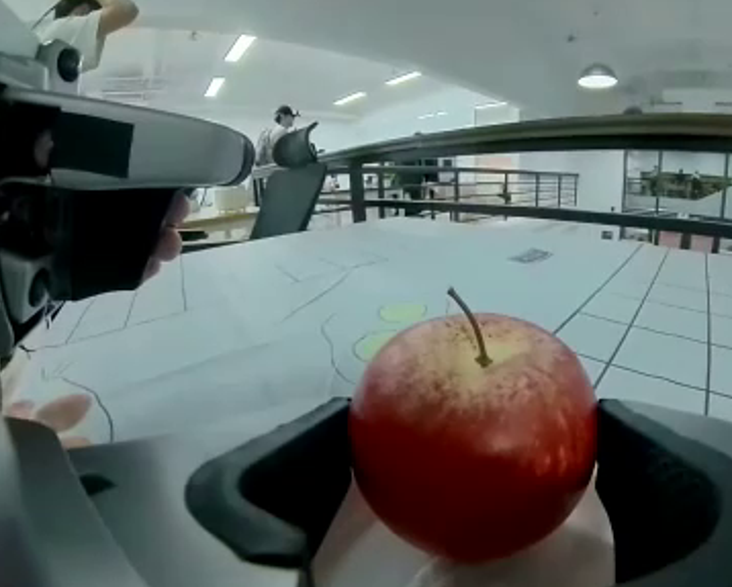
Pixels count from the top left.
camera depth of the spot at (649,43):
2.25 metres.
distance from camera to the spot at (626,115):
0.41 metres.
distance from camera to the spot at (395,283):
0.39 metres.
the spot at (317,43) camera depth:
2.50 metres.
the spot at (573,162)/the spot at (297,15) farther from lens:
The spot at (573,162).
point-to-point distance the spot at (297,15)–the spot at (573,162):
5.97 metres.
